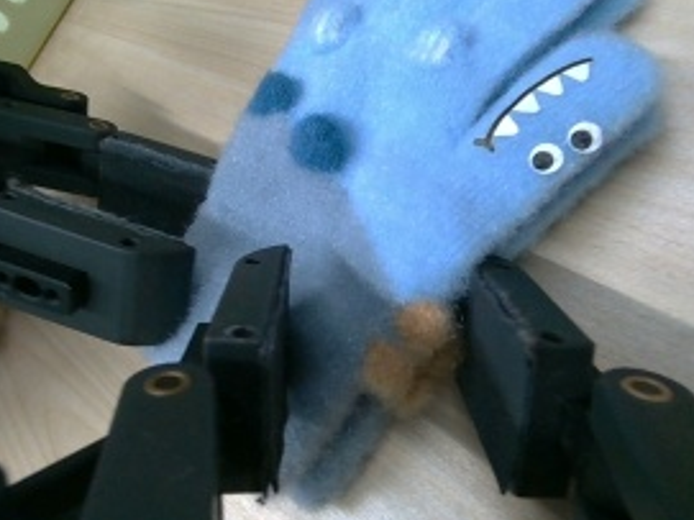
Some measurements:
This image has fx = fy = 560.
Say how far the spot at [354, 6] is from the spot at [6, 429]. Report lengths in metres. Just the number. 0.166
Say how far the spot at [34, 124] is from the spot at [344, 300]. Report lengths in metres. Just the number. 0.098
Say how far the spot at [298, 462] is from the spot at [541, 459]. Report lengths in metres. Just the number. 0.049
